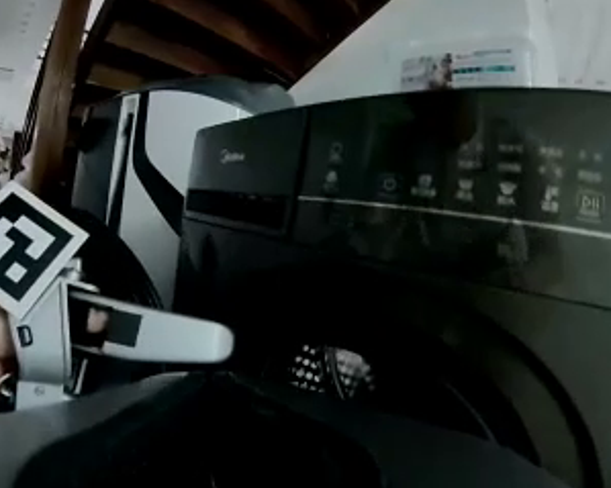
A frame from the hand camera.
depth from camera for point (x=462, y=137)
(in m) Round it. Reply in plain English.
The depth of point (x=462, y=137) is 0.20 meters.

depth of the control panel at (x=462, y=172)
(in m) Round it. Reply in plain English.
The distance between the camera and the control panel at (x=462, y=172) comes out to 0.20 meters.

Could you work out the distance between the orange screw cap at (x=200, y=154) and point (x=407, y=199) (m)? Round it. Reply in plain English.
I can't tell, because I don't see any orange screw cap.

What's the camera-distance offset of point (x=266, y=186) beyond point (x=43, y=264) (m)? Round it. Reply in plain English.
Along the depth axis, point (x=266, y=186) lies beyond point (x=43, y=264) by 0.18 meters.

